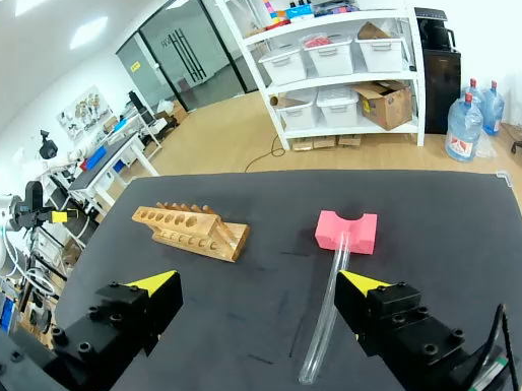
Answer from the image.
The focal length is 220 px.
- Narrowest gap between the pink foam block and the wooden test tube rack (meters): 0.124
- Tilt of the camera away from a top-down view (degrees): 49
